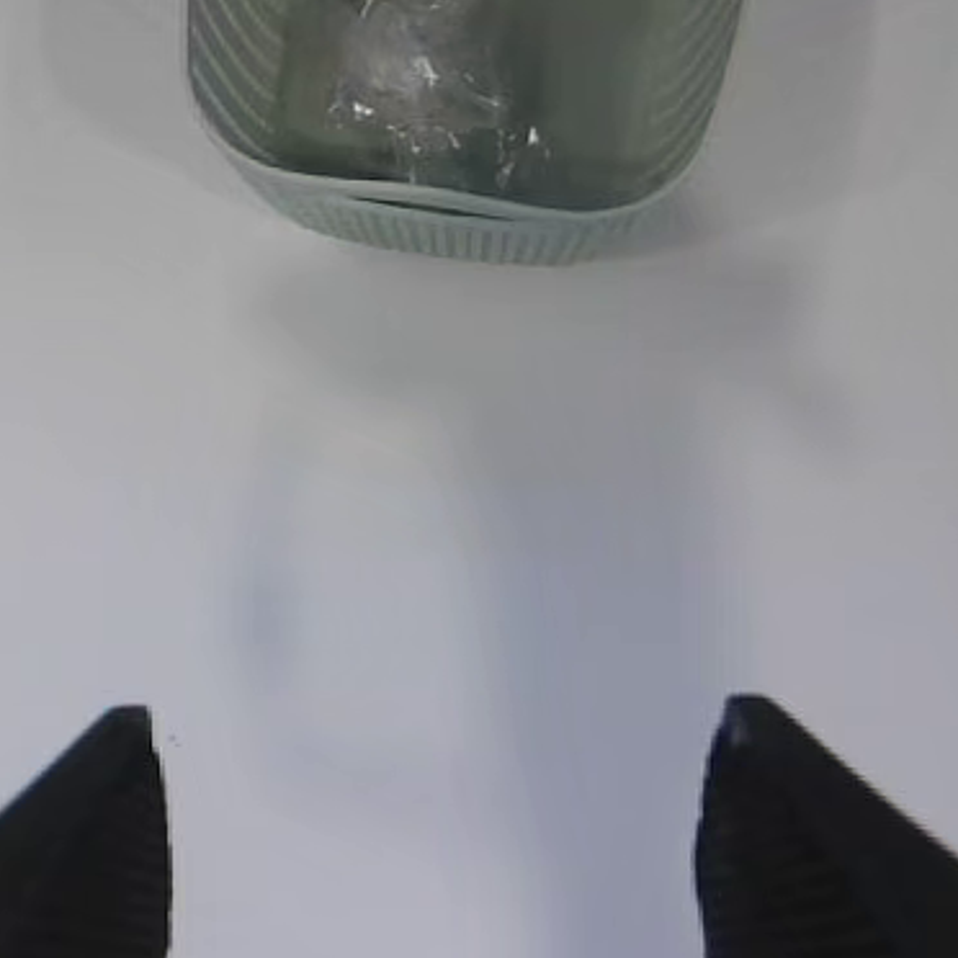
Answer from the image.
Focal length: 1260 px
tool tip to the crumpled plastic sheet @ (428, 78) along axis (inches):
12.7
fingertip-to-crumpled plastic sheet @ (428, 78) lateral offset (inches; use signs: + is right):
+0.3
